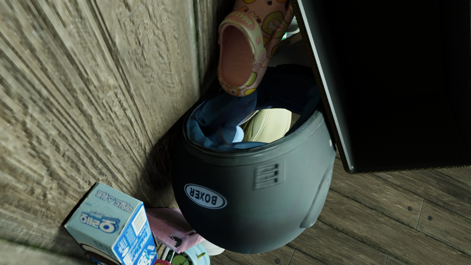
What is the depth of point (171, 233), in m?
0.58
